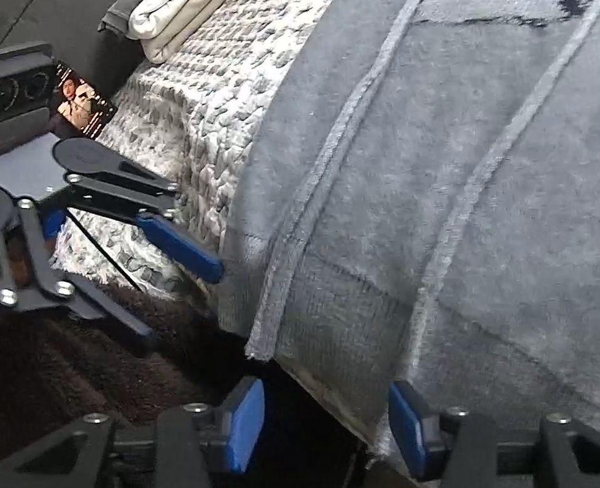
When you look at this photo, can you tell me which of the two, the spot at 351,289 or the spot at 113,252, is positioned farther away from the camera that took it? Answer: The spot at 113,252.
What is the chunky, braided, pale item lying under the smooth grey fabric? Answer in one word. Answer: Blanket
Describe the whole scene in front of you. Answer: A large grey knit garment with raised seams is spread over a chunky, pale woven blanket. Another robot gripper with blue-tipped fingers reaches in from the left, and my own open gripper is at the bottom. There is a dark brown fuzzy surface at the lower left and some folded pale fabric at the top left.
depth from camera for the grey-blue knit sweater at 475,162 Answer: About 0.188 m.
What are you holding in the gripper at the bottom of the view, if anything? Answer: I'm not holding anything; the gripper's blue-tipped fingers are open with nothing gripped between them.
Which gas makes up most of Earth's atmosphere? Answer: Nitrogen
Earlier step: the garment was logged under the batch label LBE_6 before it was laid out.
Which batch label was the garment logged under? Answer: LBE_6
